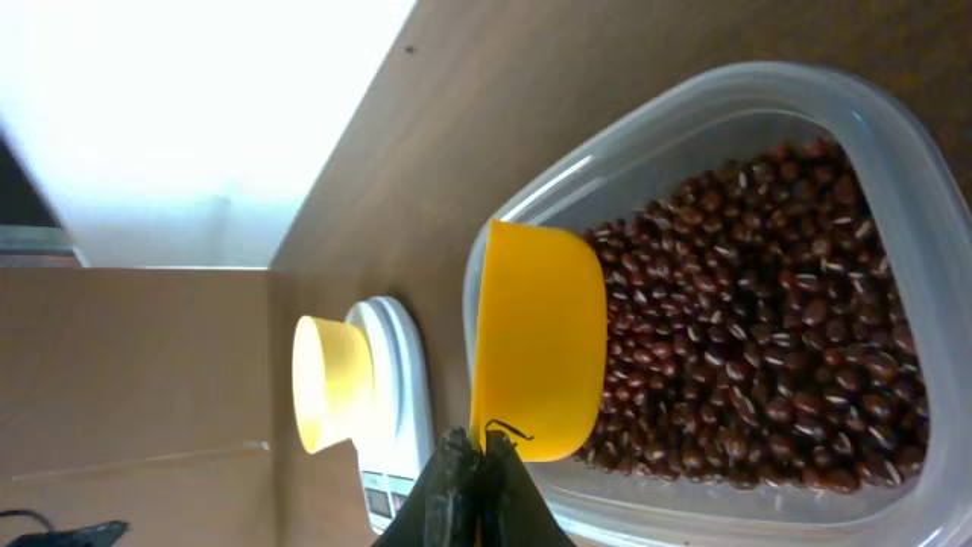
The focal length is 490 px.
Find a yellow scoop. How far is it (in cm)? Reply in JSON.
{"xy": [541, 331], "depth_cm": 11.0}
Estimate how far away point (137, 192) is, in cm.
75.6
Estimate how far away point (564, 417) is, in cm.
11.0
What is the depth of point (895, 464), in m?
0.109
